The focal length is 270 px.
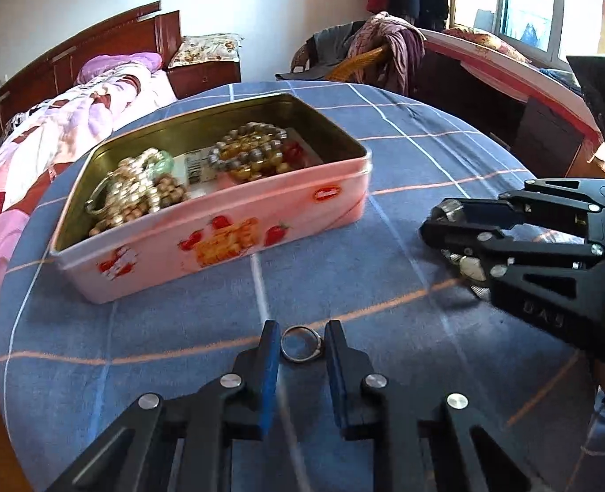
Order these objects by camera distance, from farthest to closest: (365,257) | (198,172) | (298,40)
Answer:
1. (298,40)
2. (198,172)
3. (365,257)

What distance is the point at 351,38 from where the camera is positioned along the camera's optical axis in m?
0.99

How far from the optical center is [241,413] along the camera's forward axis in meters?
0.06

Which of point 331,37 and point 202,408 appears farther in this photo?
point 331,37

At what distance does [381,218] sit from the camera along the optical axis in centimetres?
18.0

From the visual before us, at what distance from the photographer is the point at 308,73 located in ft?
3.70

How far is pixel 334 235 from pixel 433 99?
1.54m

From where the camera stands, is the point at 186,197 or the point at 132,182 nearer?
the point at 132,182

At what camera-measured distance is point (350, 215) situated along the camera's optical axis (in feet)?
0.56

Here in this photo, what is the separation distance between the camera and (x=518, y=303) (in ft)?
0.26

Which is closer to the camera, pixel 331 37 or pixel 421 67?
pixel 421 67

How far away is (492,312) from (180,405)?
0.16 metres

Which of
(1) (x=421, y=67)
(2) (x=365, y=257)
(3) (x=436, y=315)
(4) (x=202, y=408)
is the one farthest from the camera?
(1) (x=421, y=67)

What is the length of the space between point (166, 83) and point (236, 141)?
1822 mm

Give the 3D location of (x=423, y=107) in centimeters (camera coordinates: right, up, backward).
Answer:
(17.4, 20.1, -32.8)

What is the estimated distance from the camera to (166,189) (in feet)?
0.58

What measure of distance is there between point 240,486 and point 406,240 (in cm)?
16.2

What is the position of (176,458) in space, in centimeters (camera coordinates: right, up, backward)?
(-5.2, -8.6, -7.7)

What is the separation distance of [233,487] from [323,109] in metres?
0.36

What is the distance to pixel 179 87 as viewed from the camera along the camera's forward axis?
156.7 cm

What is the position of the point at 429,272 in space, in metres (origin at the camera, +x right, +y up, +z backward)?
(0.075, -0.015, -0.149)

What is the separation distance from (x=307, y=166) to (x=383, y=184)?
62 mm

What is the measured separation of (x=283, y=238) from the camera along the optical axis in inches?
6.31
